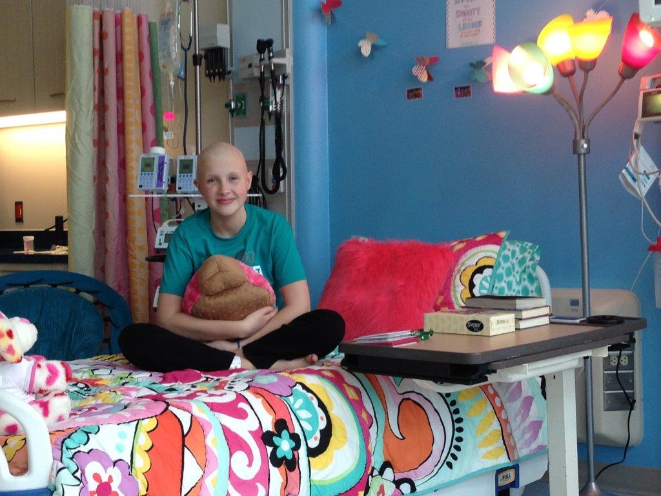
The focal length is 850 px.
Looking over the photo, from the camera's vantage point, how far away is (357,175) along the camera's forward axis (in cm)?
361

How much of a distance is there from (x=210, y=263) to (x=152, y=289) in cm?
141

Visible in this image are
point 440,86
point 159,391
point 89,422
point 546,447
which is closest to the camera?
point 89,422

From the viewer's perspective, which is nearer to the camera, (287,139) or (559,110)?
(559,110)

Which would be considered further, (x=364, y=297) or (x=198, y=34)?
(x=198, y=34)

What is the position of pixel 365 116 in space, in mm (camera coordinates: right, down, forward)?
(148, -552, 3578)

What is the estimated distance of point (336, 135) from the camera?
3.68 m

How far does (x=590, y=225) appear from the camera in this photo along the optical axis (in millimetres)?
2967

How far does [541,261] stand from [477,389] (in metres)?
0.81

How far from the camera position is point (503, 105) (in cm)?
318

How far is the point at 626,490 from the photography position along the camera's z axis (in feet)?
9.48

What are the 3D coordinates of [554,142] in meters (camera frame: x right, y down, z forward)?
(0.80, -0.38, 3.05)

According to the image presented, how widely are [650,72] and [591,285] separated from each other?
0.74 m

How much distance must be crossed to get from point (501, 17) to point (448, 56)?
254mm

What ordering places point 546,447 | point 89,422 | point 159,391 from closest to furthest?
point 89,422 < point 159,391 < point 546,447

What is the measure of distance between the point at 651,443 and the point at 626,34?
4.43ft

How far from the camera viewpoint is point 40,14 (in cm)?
451

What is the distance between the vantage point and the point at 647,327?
2869 mm

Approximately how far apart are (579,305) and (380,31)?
139 centimetres

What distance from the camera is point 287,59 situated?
371 cm

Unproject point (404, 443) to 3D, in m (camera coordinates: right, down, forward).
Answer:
(0.19, 0.51, 2.21)

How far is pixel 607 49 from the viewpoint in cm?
290

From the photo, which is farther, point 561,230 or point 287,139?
point 287,139
